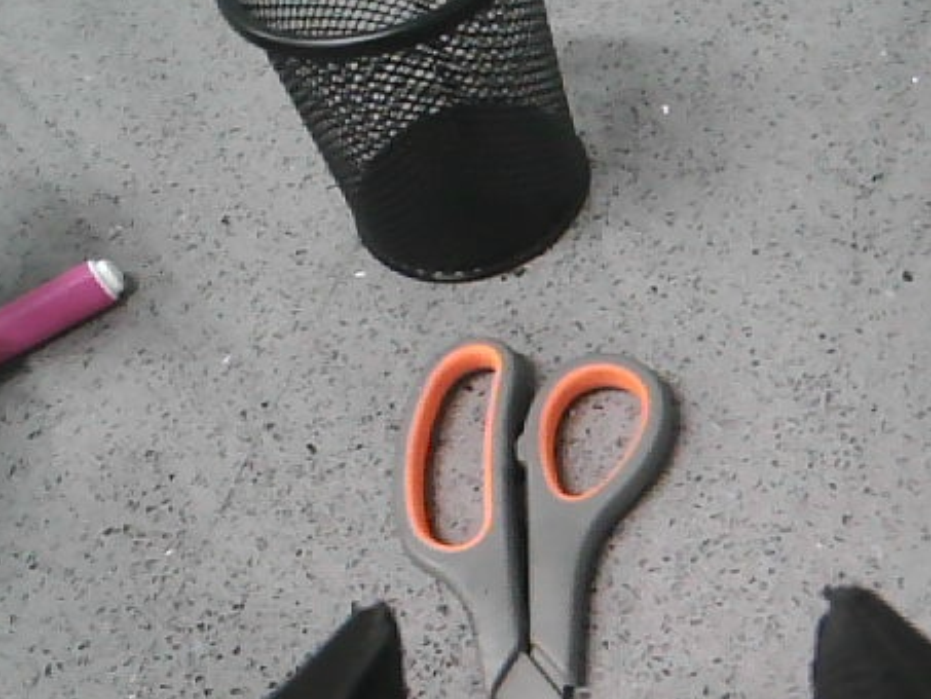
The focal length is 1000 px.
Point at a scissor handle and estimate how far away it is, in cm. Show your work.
Position in the image: (481, 568)
Opposite edges: (401, 515), (521, 518)
Size in pixels = sqrt((521 - 401)**2 + (518 - 515)**2) = 120 px
Real size ~ 3.3 cm
Distance = focal length * real size / size in pixels = 1000 * 3.3 / 120 = 27.5 cm
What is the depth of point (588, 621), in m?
0.256
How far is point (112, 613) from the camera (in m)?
0.279
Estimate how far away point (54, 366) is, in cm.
33.3
